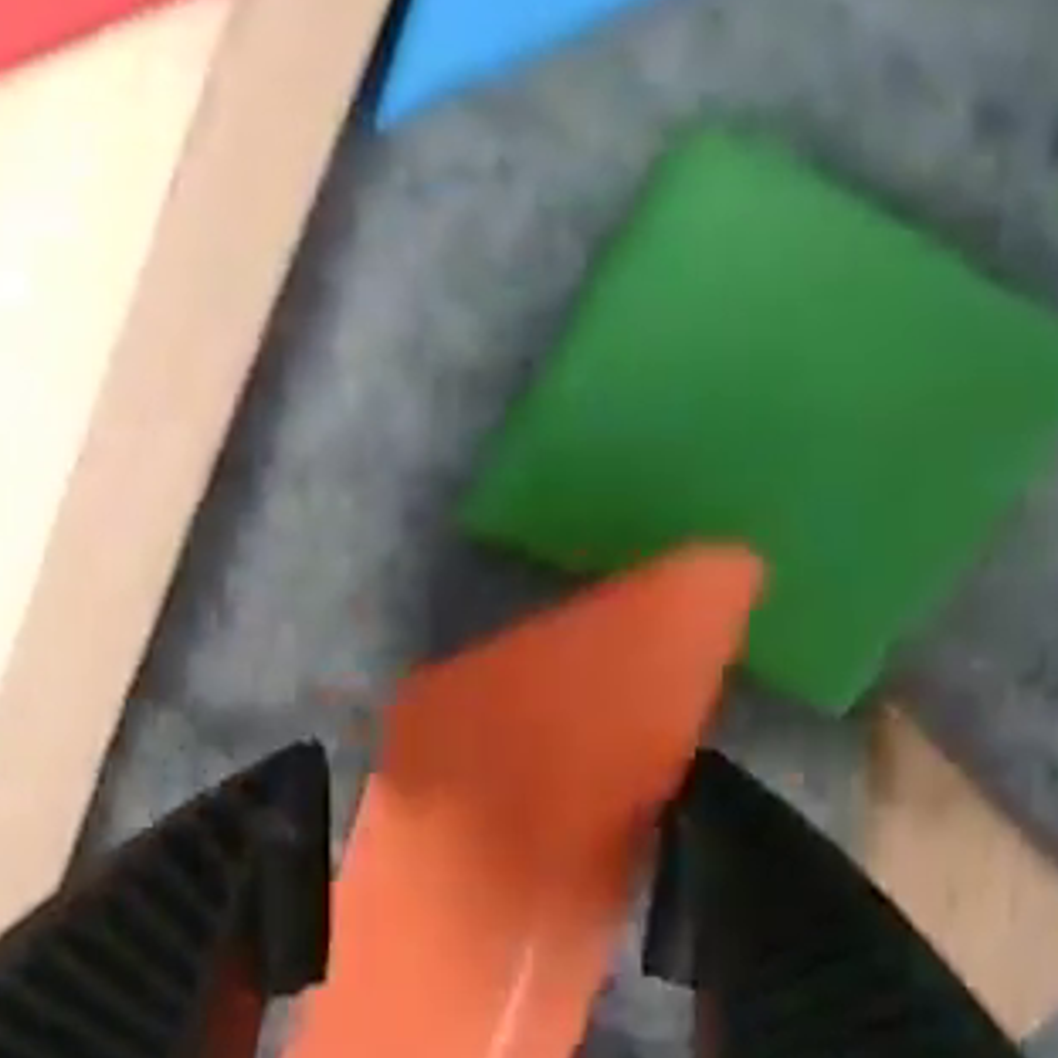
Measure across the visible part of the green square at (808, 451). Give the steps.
Real size ≈ 3.5 cm
Edges: (576, 312), (975, 551)
Apparent size = √((975 − 576)² + (551 − 312)²) = 465 px
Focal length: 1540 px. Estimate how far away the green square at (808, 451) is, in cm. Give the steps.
Depth = focal length × real size ÷ apparent size = 1540 × 3.5 ÷ 465 = 11.6 cm
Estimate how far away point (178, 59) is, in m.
0.111
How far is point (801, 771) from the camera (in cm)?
13.6
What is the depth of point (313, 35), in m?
0.104
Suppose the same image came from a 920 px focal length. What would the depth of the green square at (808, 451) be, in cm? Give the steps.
Depth = focal length × real size ÷ apparent size = 920 × 3.5 ÷ 465 = 6.9 cm
